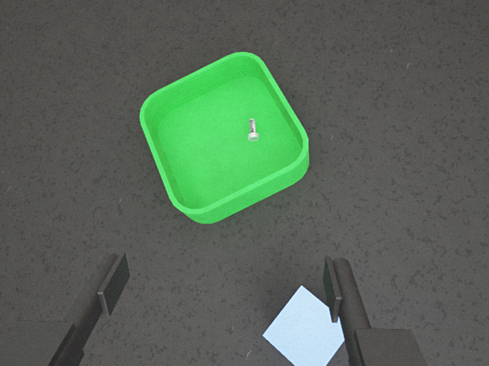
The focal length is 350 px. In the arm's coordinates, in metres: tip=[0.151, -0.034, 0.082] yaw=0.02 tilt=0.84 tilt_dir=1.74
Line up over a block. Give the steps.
Block: at (306, 333)
Going straight down, the gripper lands at: (271, 289)
Error right in the image ≈ 0.030 m
Error up in the image ≈ -0.032 m
Image right, in the arm's axes = (cos(yaw), sin(yaw)) = (cos(0.02), sin(0.02)) = (1.000, 0.020)
Image up, in the arm's axes = (-sin(yaw), cos(yaw)) = (-0.020, 1.000)
Move = error right · image right + error up · image up = 0.030 · (1.000, 0.020) + (-0.032) · (-0.020, 1.000) = (0.031, -0.031) m
Goal = tip + move = (0.151, -0.034) + (0.031, -0.031) = (0.182, -0.065) m
Distance to move = √(0.031² + (-0.031)²) = 0.044 m
Lined up before moving (within 0.02 m)? 0.044 ≥ 0.02, so no
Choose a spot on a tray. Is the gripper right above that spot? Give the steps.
Tray: at (217, 141)
Going straight down, the gripper lands at: (271, 289)
Error right in the image ≈ -0.056 m
Error up in the image ≈ 0.144 m
Image right, in the arm's axes = (cos(yaw), sin(yaw)) = (cos(0.02), sin(0.02)) = (1.000, 0.020)
Image up, in the arm's axes = (-sin(yaw), cos(yaw)) = (-0.020, 1.000)
Move = error right · image right + error up · image up = -0.056 · (1.000, 0.020) + 0.144 · (-0.020, 1.000) = (-0.059, 0.143) m
Goal = tip + move = (0.151, -0.034) + (-0.059, 0.143) = (0.092, 0.109) m
Distance to move = √((-0.059)² + 0.143²) = 0.155 m
Lined up (within 0.02 m)? 0.155 ≥ 0.02, so no
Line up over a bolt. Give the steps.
Bolt: at (253, 132)
Going straight down, the gripper lands at: (271, 289)
Error right in the image ≈ -0.017 m
Error up in the image ≈ 0.148 m
Image right, in the arm's axes = (cos(yaw), sin(yaw)) = (cos(0.02), sin(0.02)) = (1.000, 0.020)
Image up, in the arm's axes = (-sin(yaw), cos(yaw)) = (-0.020, 1.000)
Move = error right · image right + error up · image up = -0.017 · (1.000, 0.020) + 0.148 · (-0.020, 1.000) = (-0.020, 0.148) m
Goal = tip + move = (0.151, -0.034) + (-0.020, 0.148) = (0.131, 0.114) m
Distance to move = √((-0.020)² + 0.148²) = 0.149 m
Lined up before moving (within 0.02 m)? 0.149 ≥ 0.02, so no
